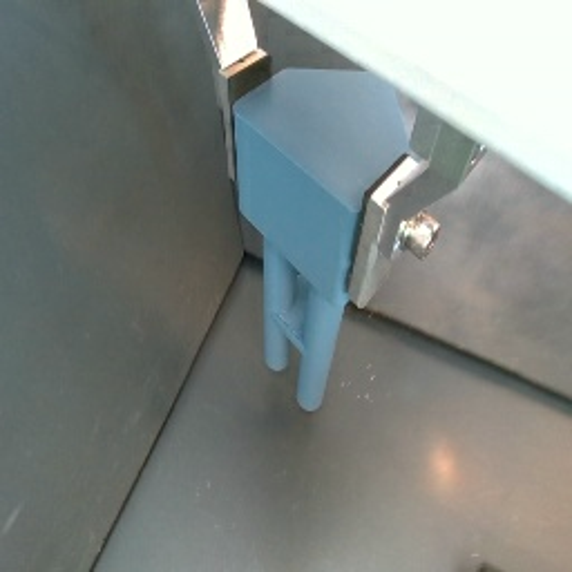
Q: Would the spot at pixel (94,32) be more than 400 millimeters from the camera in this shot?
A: No
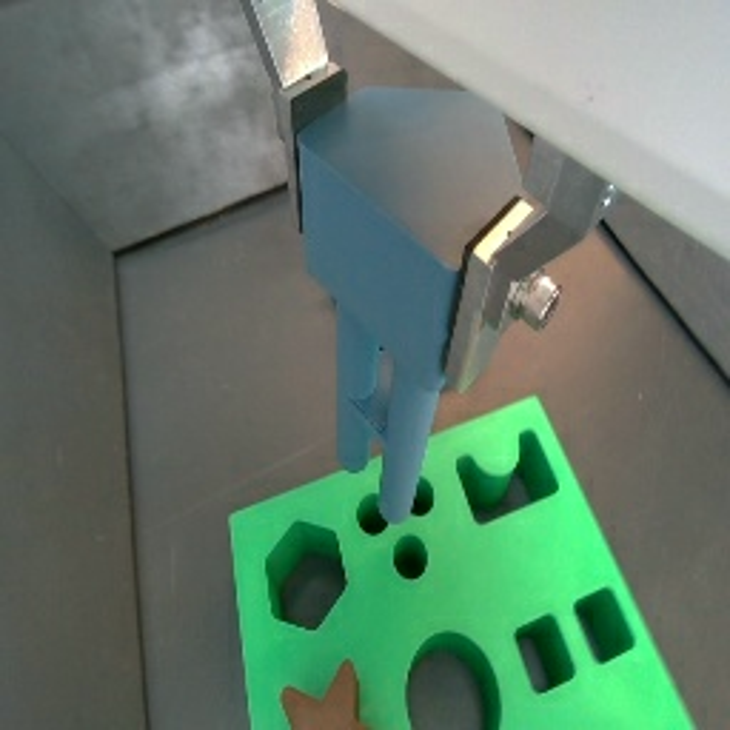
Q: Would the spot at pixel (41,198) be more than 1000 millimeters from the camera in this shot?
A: No
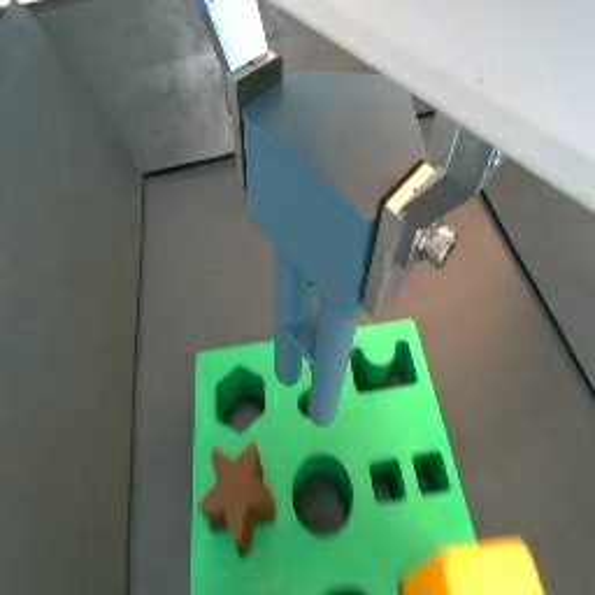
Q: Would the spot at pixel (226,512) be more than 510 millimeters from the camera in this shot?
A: No
